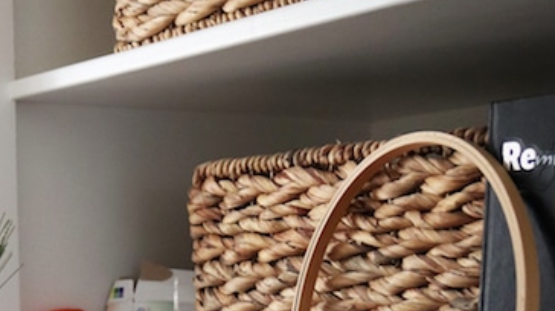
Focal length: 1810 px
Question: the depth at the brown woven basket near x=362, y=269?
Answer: 124.5 cm

